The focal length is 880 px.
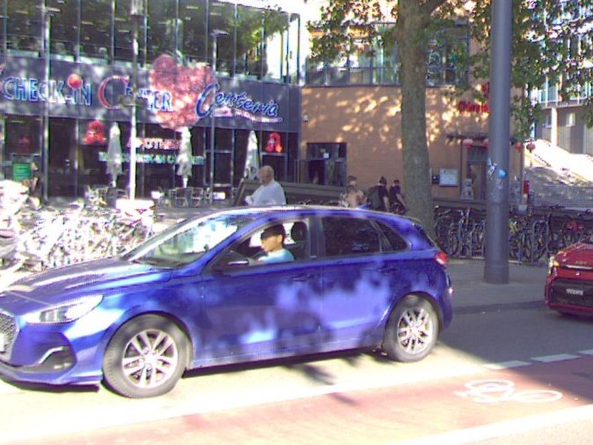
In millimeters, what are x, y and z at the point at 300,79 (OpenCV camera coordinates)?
(309, -7205, 46593)

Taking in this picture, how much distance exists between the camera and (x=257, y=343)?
298 inches

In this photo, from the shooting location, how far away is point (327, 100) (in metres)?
45.7

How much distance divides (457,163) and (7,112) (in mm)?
21027

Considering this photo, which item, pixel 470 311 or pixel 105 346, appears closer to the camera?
pixel 105 346

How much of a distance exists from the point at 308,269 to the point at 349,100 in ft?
124

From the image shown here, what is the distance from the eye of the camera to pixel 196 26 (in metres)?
52.1

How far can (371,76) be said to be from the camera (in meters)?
44.7

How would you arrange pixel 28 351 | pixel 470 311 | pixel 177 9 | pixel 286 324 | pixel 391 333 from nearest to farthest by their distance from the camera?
pixel 28 351 < pixel 286 324 < pixel 391 333 < pixel 470 311 < pixel 177 9

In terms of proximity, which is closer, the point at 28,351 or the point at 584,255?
the point at 28,351

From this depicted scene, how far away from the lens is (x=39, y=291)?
7101 mm

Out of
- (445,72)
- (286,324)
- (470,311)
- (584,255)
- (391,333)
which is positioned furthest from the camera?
(445,72)

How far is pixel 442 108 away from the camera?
4394 centimetres

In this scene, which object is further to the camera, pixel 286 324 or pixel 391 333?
pixel 391 333

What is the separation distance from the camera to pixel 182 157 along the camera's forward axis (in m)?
40.6

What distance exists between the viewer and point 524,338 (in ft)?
31.5

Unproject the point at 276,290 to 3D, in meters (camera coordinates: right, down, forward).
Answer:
(-0.14, 0.56, 7.67)

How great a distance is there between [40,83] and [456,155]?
64.1ft

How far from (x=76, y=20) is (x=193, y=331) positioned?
48279mm

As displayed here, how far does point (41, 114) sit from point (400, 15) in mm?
26049

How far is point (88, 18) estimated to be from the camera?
52588 mm

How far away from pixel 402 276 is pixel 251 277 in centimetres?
157

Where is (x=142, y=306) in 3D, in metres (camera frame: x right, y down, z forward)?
(-1.14, 0.62, 7.06)
